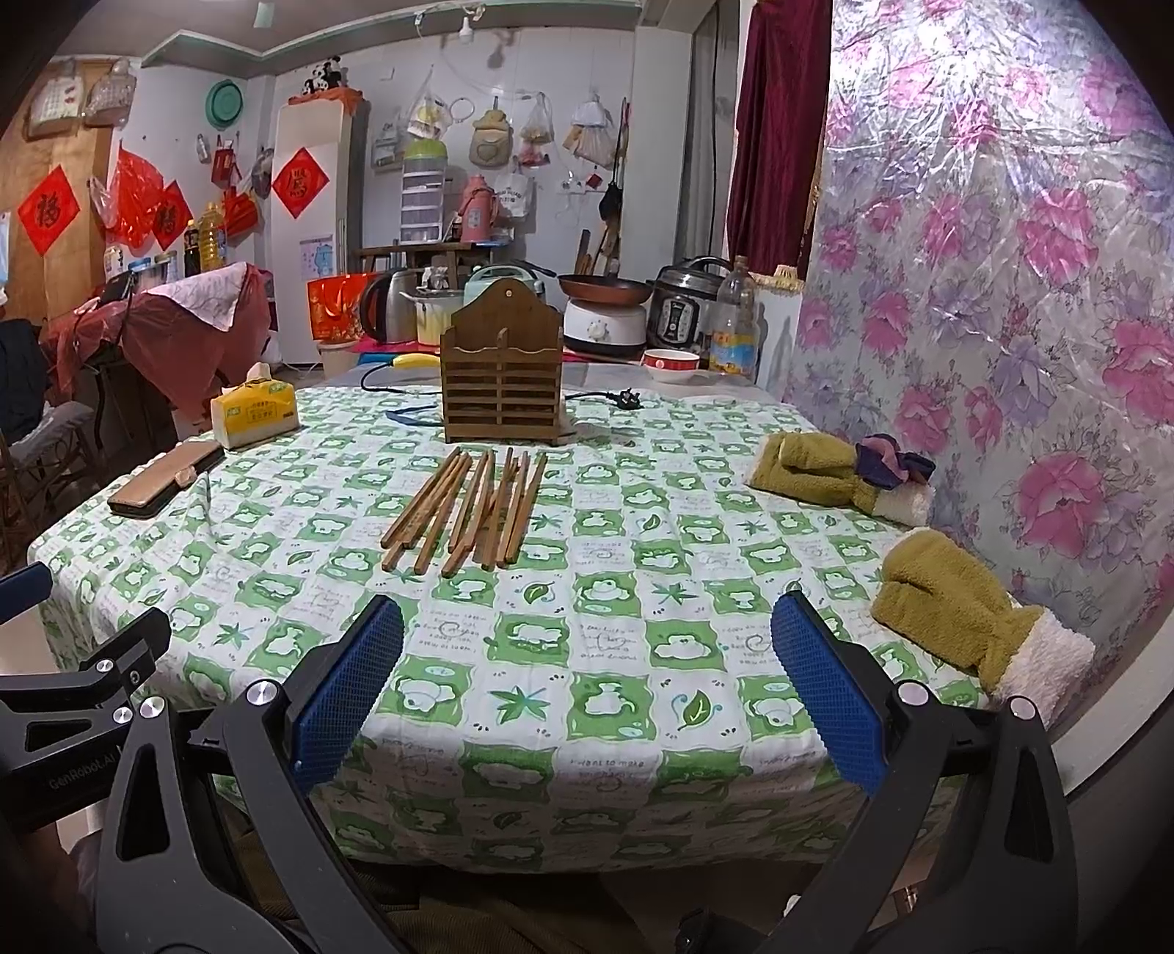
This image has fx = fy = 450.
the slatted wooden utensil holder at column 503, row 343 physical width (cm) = 14.4
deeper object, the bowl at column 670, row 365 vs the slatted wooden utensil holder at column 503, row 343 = bowl
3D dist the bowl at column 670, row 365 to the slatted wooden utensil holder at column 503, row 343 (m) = 0.490
